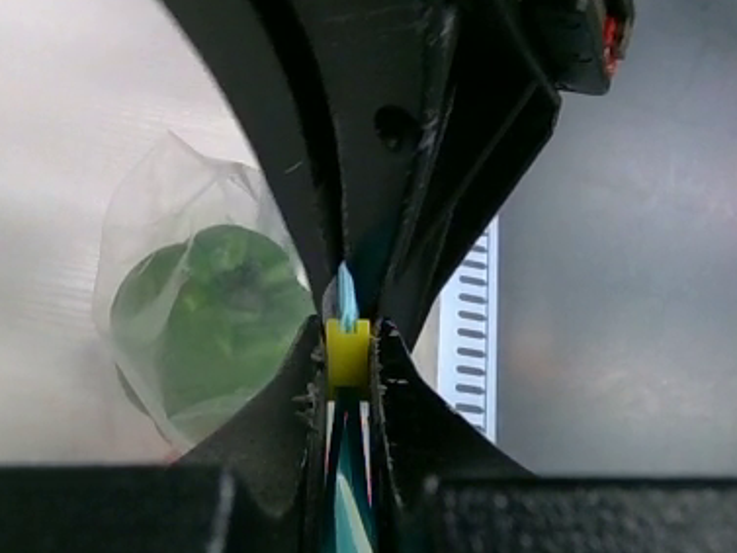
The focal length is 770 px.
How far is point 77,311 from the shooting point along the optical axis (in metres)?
0.387

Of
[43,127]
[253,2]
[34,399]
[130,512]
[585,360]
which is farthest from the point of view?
[585,360]

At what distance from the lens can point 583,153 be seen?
53.8 centimetres

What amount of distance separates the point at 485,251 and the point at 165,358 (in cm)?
21.0

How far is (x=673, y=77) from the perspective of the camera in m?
0.596

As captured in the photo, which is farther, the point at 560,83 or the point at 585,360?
the point at 585,360

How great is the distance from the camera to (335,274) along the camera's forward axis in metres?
0.153

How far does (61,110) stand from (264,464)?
38.8 centimetres

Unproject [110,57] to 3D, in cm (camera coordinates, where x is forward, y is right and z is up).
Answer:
(43.6, -15.0, 12.8)

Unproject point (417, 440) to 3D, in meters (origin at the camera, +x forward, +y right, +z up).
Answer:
(0.089, 0.006, -0.019)

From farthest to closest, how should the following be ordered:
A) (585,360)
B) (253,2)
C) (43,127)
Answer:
(585,360), (43,127), (253,2)

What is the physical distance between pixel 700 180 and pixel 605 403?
204mm

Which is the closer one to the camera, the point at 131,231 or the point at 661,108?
the point at 131,231

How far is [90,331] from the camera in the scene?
0.386 meters

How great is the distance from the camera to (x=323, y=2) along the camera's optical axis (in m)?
0.103

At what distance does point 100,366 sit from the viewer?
383 millimetres

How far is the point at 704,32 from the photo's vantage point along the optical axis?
628mm

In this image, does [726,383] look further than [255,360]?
Yes

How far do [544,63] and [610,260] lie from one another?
1.282 feet

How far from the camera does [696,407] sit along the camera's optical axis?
505 mm

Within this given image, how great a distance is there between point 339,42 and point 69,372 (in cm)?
31.4

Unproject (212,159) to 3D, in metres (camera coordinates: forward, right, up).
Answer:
(0.439, -0.091, 0.068)

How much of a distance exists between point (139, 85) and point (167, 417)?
19.2 centimetres
